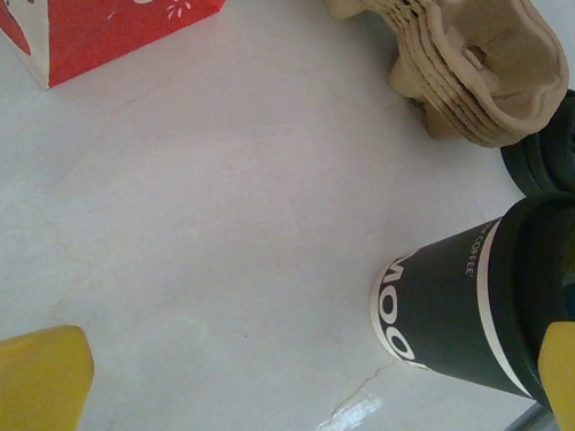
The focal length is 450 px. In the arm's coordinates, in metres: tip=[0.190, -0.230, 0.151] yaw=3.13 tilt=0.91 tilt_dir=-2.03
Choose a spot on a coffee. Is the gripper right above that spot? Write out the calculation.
Coffee: pixel (490, 306)
Where the gripper would land: (174, 344)
Error right in the picture: about 0.094 m
Error up in the picture: about 0.012 m
Picture right, in the arm's axes = (cos(yaw), sin(yaw)) = (cos(3.13), sin(3.13)) = (-1.000, 0.012)
Picture up, in the arm's axes = (-sin(yaw), cos(yaw)) = (-0.012, -1.000)
Move = error right * picture right + error up * picture up = 0.094 * (-1.000, 0.012) + 0.012 * (-0.012, -1.000) = (-0.094, -0.011) m
Target = tip + move = (0.190, -0.230) + (-0.094, -0.011) = (0.096, -0.241) m
Length of the move = sqrt((-0.094)^2 + (-0.011)^2) = 0.095 m
Lined up (within 0.02 m)? 0.095 >= 0.02, so no
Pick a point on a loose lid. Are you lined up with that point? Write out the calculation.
Loose lid: pixel (564, 146)
Where the gripper would land: (174, 344)
Error right in the picture: about 0.248 m
Error up in the picture: about 0.127 m
Picture right, in the arm's axes = (cos(yaw), sin(yaw)) = (cos(3.13), sin(3.13)) = (-1.000, 0.012)
Picture up, in the arm's axes = (-sin(yaw), cos(yaw)) = (-0.012, -1.000)
Move = error right * picture right + error up * picture up = 0.248 * (-1.000, 0.012) + 0.127 * (-0.012, -1.000) = (-0.250, -0.124) m
Target = tip + move = (0.190, -0.230) + (-0.250, -0.124) = (-0.060, -0.354) m
Length of the move = sqrt((-0.250)^2 + (-0.124)^2) = 0.279 m
Lined up (within 0.02 m)? 0.279 >= 0.02, so no
